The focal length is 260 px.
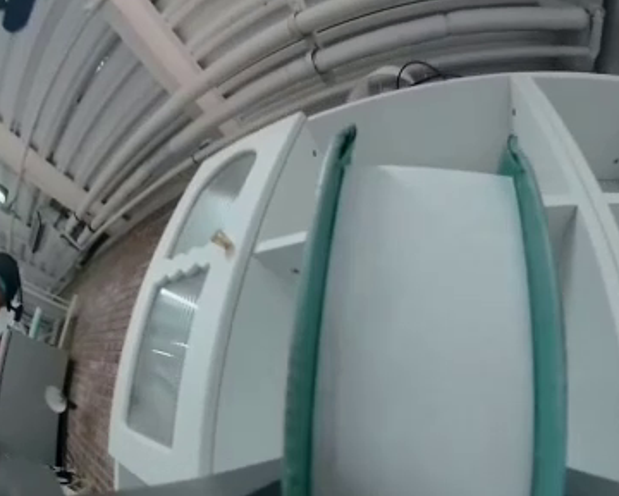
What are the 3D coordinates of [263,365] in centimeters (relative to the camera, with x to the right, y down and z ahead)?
(-6.6, 14.9, 32.8)

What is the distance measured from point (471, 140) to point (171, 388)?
63.4cm

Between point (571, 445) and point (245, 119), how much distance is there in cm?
165.0

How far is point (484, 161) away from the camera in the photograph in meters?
0.460

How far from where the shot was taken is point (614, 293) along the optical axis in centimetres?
10.8

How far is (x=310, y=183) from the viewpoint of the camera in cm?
51.4

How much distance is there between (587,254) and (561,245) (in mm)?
54

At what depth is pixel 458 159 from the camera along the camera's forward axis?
1.577ft

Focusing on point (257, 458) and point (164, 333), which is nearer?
point (257, 458)

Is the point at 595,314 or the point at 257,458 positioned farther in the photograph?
the point at 257,458

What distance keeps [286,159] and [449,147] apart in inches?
12.08

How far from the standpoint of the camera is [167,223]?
1.631 metres

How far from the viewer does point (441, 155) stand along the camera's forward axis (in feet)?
1.609

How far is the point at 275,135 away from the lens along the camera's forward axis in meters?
0.516

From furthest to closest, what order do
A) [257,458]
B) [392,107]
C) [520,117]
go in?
[392,107], [520,117], [257,458]

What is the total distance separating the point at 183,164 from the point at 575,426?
73.25 inches

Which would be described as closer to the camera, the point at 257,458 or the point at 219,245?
the point at 257,458

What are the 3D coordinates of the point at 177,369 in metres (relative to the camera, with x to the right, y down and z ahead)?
(-0.179, 0.143, 0.318)

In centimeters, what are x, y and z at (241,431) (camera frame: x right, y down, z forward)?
(-9.5, 20.6, 26.9)

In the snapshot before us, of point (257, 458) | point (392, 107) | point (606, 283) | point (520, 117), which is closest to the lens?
point (606, 283)

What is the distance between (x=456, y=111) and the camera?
0.416 meters

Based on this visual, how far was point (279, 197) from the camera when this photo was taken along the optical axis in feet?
1.431

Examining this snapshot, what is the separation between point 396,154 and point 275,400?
19.58 inches
